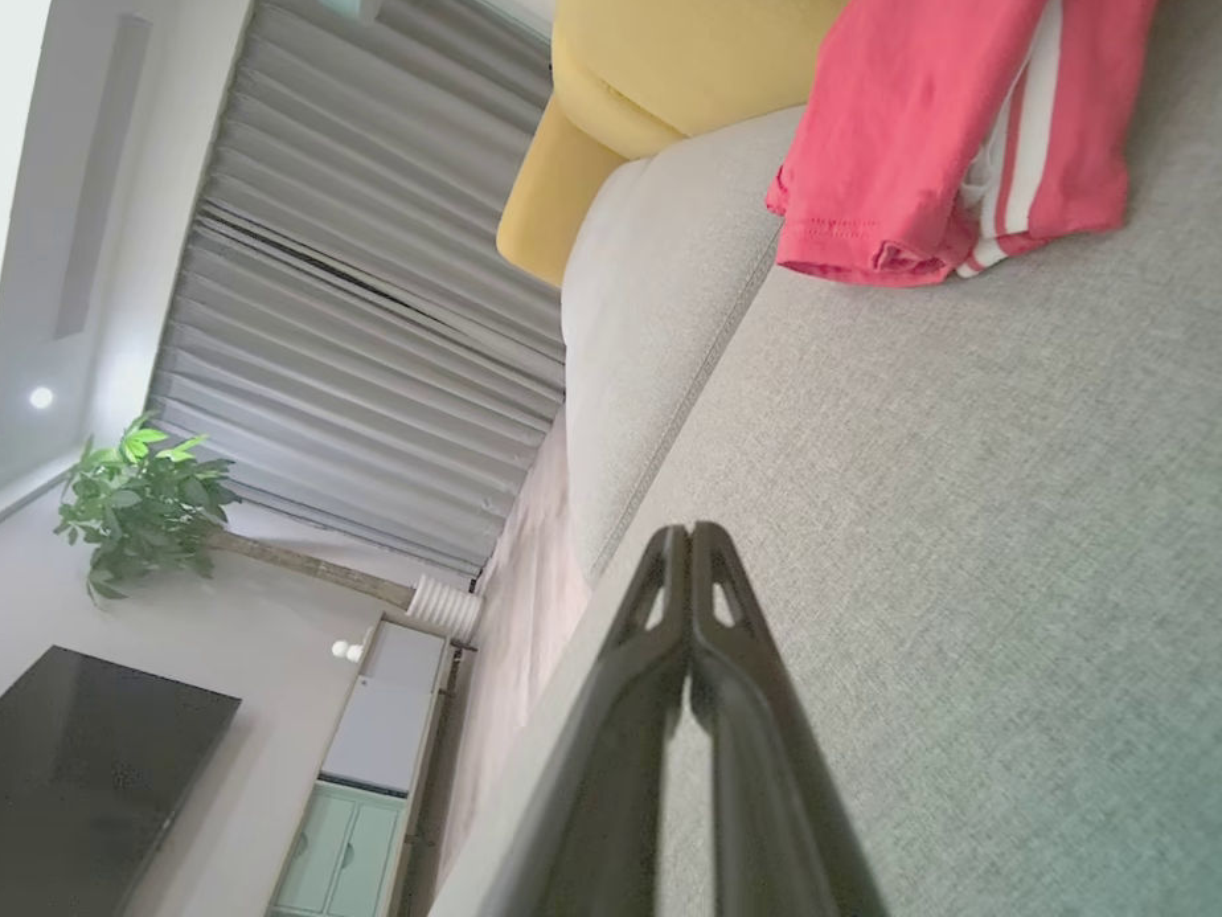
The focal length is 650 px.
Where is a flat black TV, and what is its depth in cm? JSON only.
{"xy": [36, 770], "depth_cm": 201.4}
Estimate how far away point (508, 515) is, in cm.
402.3
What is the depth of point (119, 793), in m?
2.082
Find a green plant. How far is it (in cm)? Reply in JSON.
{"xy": [143, 506], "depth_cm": 284.5}
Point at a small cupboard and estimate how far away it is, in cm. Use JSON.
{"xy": [373, 725], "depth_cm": 251.1}
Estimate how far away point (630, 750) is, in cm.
6.7
